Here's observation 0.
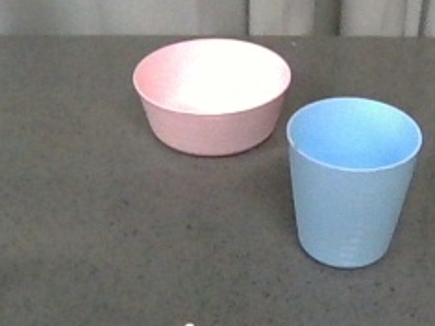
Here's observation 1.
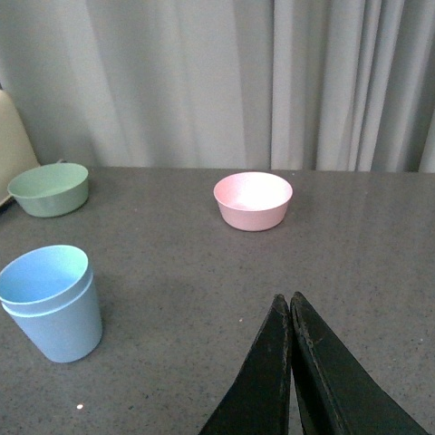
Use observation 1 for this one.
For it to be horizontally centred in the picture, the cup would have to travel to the right.
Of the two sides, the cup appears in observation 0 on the right.
